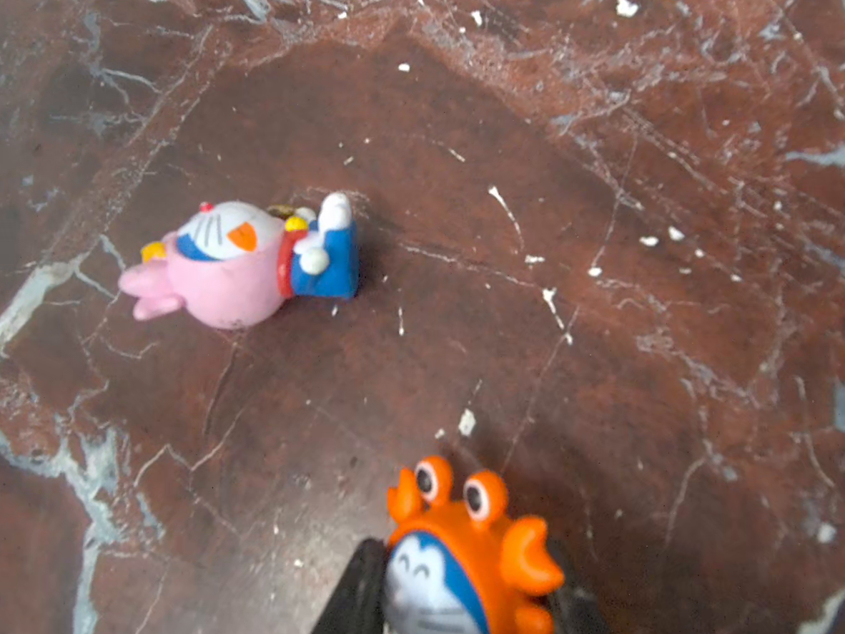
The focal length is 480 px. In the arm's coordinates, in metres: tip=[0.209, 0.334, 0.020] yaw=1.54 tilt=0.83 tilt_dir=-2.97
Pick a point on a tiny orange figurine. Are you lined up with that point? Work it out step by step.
Tiny orange figurine: at (465, 596)
Where the gripper would land if it went straight down: (448, 562)
Error right in the image ≈ 0.007 m
Error up in the image ≈ -0.002 m
Image right, in the arm's axes = (cos(yaw), sin(yaw)) = (cos(1.54), sin(1.54)) = (0.031, 1.000)
Image up, in the arm's axes = (-sin(yaw), cos(yaw)) = (-1.000, 0.031)
Move = error right * image right + error up * image up = 0.007 * (0.031, 1.000) + (-0.002) * (-1.000, 0.031) = (0.002, 0.007) m
Target = tip + move = (0.209, 0.334) + (0.002, 0.007) = (0.211, 0.341) m
Distance to move = sqrt(0.002^2 + 0.007^2) = 0.007 m
Lined up (within 0.02 m)? 0.007 < 0.02, so yes
